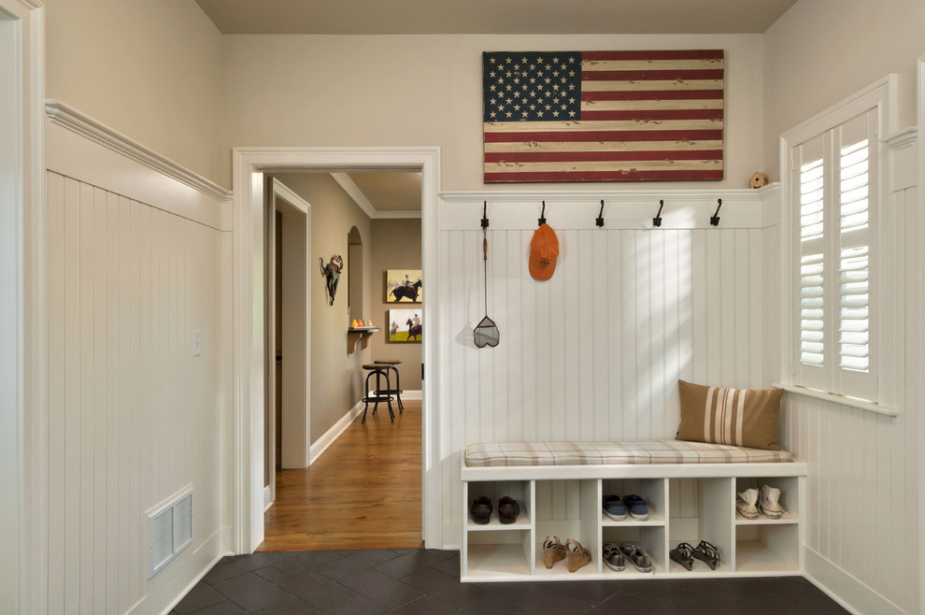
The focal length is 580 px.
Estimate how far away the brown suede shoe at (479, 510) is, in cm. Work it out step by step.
Edge pixels: (481, 496), (481, 524)
Real size parallel to the image plane ~ 13.8 cm
Size in the image = 524 - 496 = 28 px
Distance from the camera = focal length * real size / size in the image = 580 * 13.8 / 28 = 285.9 cm
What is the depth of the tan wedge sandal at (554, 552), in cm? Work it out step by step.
Edge pixels: (551, 535), (551, 568)
Real size parallel to the image plane ~ 16.1 cm
Size in the image = 568 - 535 = 33 px
Distance from the camera = focal length * real size / size in the image = 580 * 16.1 / 33 = 283.0 cm
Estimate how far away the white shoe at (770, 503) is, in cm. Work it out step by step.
Edge pixels: (771, 486), (771, 518)
Real size parallel to the image plane ~ 15.1 cm
Size in the image = 518 - 486 = 32 px
Distance from the camera = focal length * real size / size in the image = 580 * 15.1 / 32 = 273.7 cm
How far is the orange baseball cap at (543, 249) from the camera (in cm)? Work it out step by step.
Edge pixels: (546, 223), (541, 281)
Real size parallel to the image plane ~ 30.3 cm
Size in the image = sqrt((546 - 541)**2 + (281 - 223)**2) = 58 px
Distance from the camera = focal length * real size / size in the image = 580 * 30.3 / 58 = 303.0 cm
